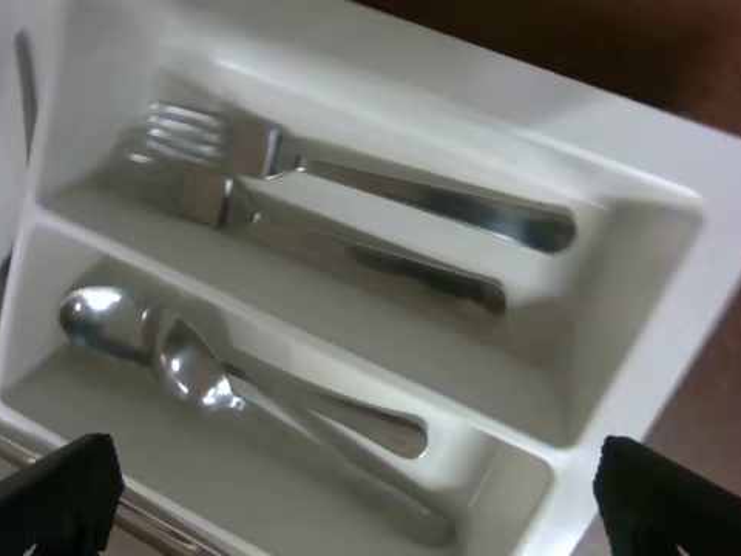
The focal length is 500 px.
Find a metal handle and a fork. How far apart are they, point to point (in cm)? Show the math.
Metal handle: at (533, 224), depth: about 21.2 cm
Fork: at (241, 144), depth: about 23.7 cm
Gap in the image plane: about 13.6 cm
Depth gap = 23.7 - 21.2 = 2.5 cm
Total distance = sqrt(gap in the image plane^2 + depth gap^2) = sqrt(13.6^2 + 2.5^2) = 13.8 cm
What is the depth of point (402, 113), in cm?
21.3
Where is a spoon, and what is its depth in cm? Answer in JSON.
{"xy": [142, 332], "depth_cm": 26.3}
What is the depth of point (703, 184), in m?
0.154
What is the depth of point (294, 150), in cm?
23.4
